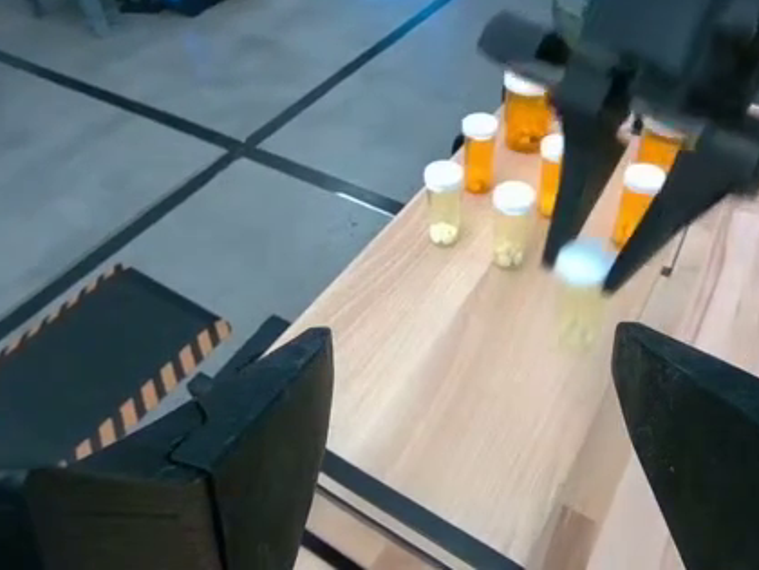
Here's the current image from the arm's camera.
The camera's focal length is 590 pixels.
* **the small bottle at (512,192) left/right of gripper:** right
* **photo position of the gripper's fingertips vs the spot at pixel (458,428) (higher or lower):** higher
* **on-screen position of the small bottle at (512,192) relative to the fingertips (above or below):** above
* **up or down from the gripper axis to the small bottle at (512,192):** down
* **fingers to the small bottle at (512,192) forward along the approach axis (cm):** 27.9
